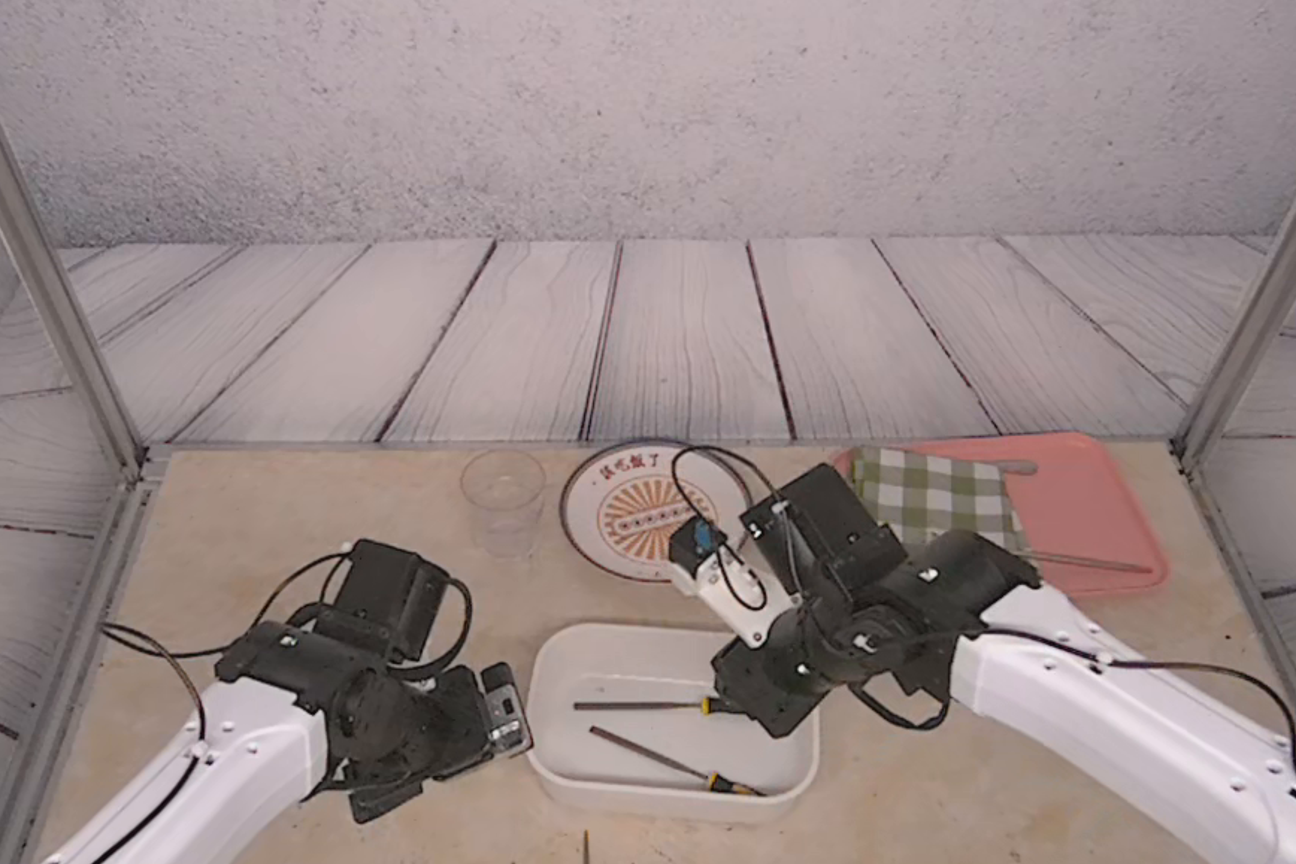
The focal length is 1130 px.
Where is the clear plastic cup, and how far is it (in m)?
(502, 491), 1.149 m
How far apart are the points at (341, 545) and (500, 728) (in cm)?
45.4
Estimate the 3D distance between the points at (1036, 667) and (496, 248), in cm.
71.7
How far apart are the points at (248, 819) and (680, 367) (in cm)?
76.4
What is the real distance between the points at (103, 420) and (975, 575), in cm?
97.1
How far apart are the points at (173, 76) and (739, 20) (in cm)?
47.8
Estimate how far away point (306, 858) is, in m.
0.936
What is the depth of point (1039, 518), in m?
1.166
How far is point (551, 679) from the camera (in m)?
0.998
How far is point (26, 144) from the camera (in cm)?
99.8
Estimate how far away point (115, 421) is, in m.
1.219
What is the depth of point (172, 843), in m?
0.492
